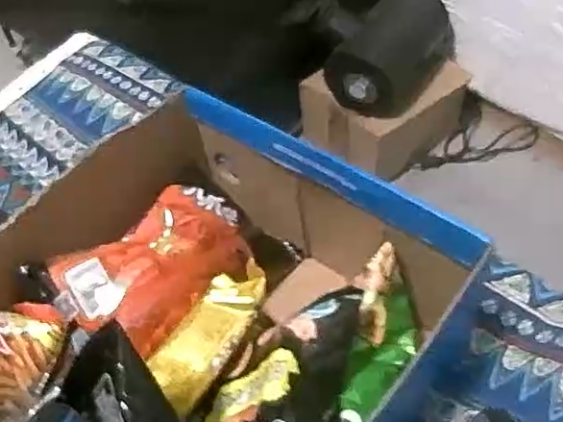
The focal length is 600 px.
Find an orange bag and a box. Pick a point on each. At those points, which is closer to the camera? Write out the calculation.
Orange bag: at (143, 281), depth ~ 32.5 cm
Box: at (378, 146), depth ~ 83.0 cm
Compare the depths: 32.5 < 83.0
Answer: orange bag
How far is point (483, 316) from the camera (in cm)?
36.3
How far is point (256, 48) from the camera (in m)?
0.79
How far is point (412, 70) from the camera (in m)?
0.82
